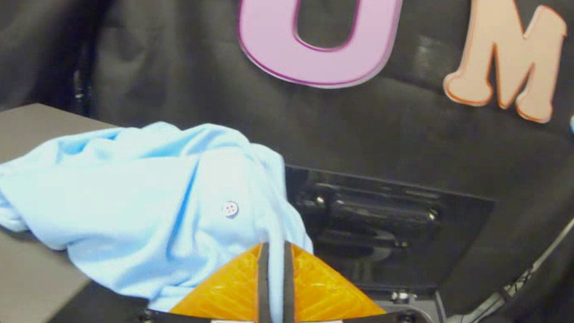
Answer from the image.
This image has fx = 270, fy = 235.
Query: Does the camera see the surface at <78, 125> at a greater distance than the surface at <279, 17>?
Result: No.
Query: What depth does the camera see the surface at <96, 106> at (m)? Digits only.
Result: 0.483
Query: what is distance of the surface at <282, 104> to the camera
[m] Digits only.
Result: 0.467
Query: What's the camera's distance to the surface at <208, 57> (m)? Digits only.
Result: 0.459
